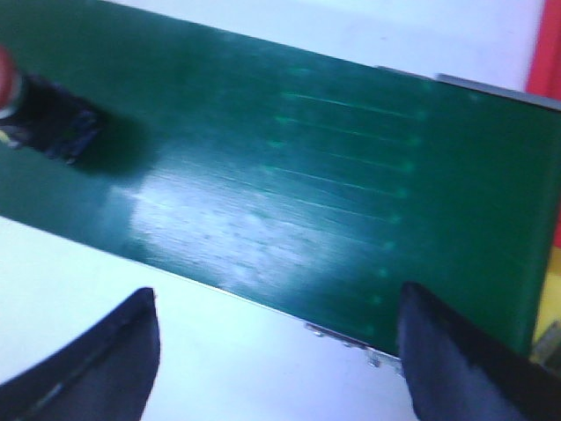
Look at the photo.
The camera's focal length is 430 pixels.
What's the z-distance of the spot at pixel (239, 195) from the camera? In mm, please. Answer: I'd say 243mm.
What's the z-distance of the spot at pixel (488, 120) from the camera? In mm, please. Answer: I'd say 236mm.
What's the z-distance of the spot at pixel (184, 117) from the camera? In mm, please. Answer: I'd say 252mm.
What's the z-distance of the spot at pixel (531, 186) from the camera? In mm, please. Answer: I'd say 230mm.
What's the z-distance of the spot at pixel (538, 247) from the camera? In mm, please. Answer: I'd say 226mm.
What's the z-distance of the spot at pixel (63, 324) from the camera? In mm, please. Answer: I'd say 317mm.
